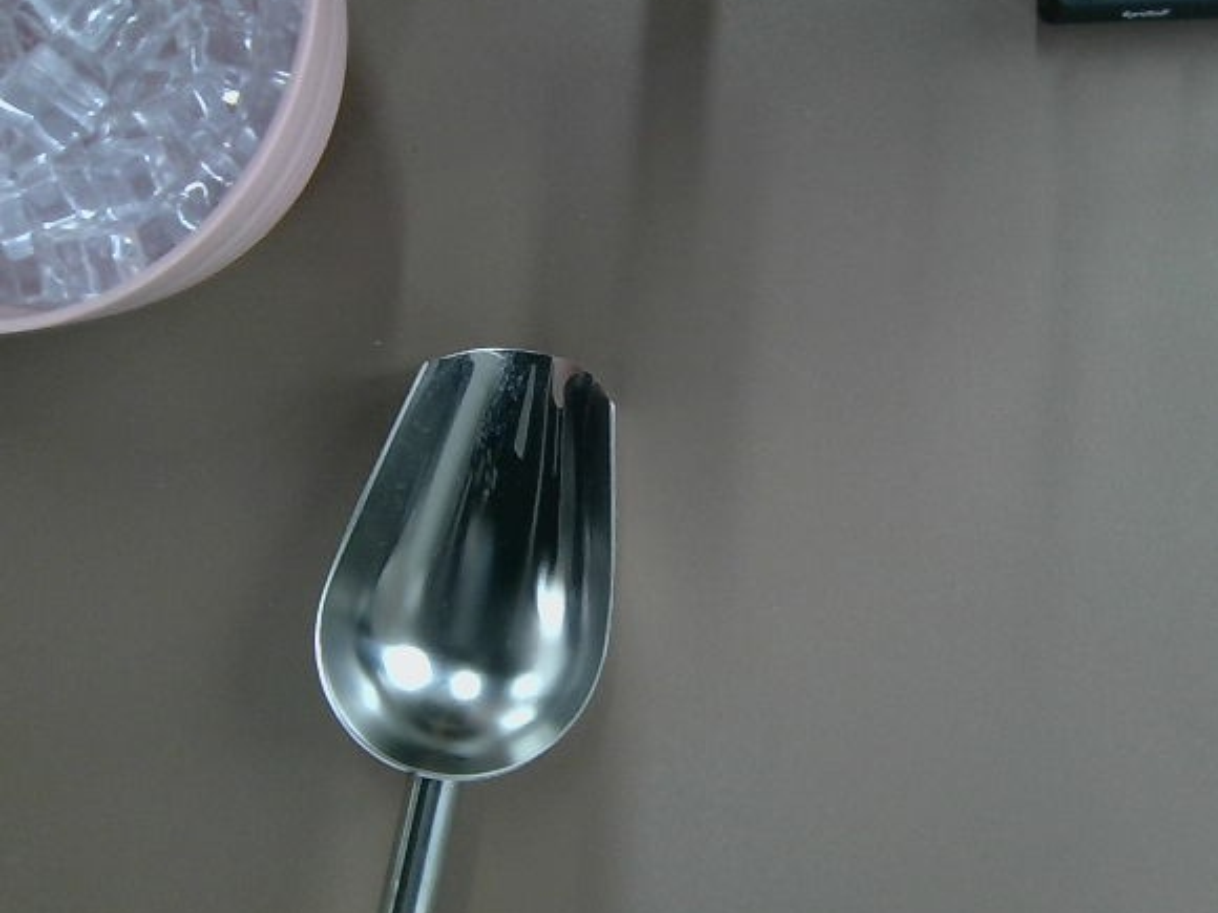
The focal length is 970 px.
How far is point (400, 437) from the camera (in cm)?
34.0
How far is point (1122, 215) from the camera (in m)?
0.35
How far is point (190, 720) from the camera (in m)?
0.37
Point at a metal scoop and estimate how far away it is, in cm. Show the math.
Position in the image: (465, 613)
Opposite edges: (317, 646), (602, 664)
Size in the image = √((602 - 317)² + (664 - 646)²) = 286 px
Real size ≈ 9.7 cm
Distance = focal length × real size / size in the image = 970 × 9.7 / 286 = 32.9 cm
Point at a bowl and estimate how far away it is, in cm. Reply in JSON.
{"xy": [267, 183], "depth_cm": 28.1}
